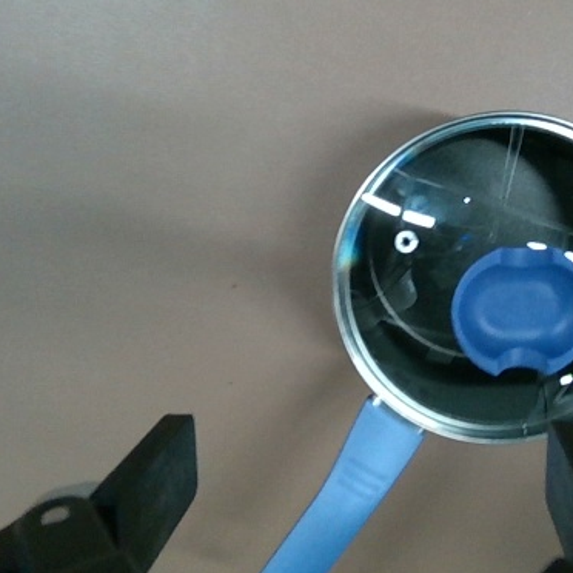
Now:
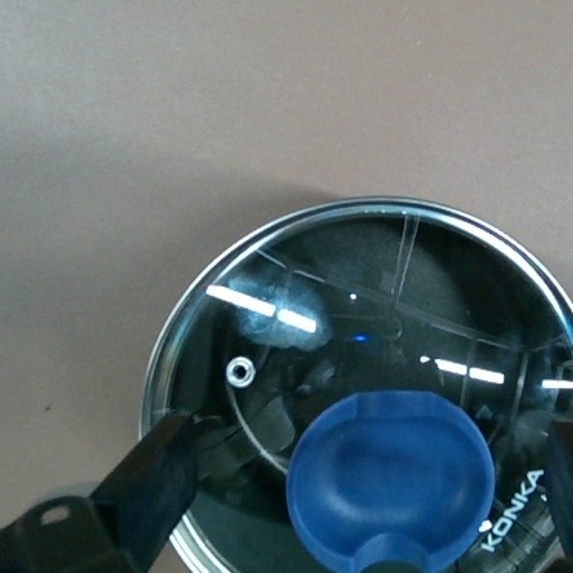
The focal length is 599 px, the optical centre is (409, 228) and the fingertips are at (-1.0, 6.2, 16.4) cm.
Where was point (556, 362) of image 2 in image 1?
out of view
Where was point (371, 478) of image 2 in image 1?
[510, 309]
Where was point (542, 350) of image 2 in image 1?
out of view
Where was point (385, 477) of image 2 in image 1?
[519, 308]
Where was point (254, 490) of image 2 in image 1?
[388, 341]
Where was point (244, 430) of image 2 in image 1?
[380, 298]
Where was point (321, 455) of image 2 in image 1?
[474, 291]
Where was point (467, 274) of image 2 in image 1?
[559, 180]
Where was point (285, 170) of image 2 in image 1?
[411, 95]
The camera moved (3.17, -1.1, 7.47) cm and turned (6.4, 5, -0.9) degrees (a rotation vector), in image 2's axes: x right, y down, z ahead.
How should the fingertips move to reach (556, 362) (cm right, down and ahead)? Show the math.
Same point in image 1: out of view, so can't triangulate
Depth by eye ≈ 24.4 cm
Right of the camera = (x − centre x) × depth / focal length = (556 − 409) × 24.4 / 599 = 6.0 cm
Down from the camera = (y − centre y) × depth / focal length = (362 − 228) × 24.4 / 599 = 5.5 cm
Offset = (right, down, depth) − fingertips = (6.0, 5.5, 24.4) − (-1.0, 6.2, 16.4) = (7.0, -0.7, 8.0) cm
Would closing now pinch that exact spot? no
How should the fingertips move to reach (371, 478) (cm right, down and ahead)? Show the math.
Same point in image 1: (510, 309)
Lens distortion: small
Corrected for the turn = (510, 309) rotated by (-6.4, -5, 0.9) degrees = (457, 378)
Parallax in y = 378 − 478 = -100 px
Pixels from centre = 378 − 228 = 150 px
Depth = (focal length × move down − pixels from centre × move ahead) / parallax = (599 × (-1.1) − 150 × 7.47) / (-100) = (-658.9 − 1120.5) / (-100) = -1779.4 / (-100) = 17.8 cm
Right of the camera = (x − centre x) × depth / focal length = (371 − 409) × 17.8 / 599 = -1.1 cm
Down from the camera = (y − centre y) × depth / focal length = (478 − 228) × 17.8 / 599 = 7.4 cm
Offset = (right, down, depth) − fingertips = (-1.1, 7.4, 17.8) − (-1.0, 6.2, 16.4) = (-0.1, 1.2, 1.4) cm
Would closing now pinch that exact spot? maybe
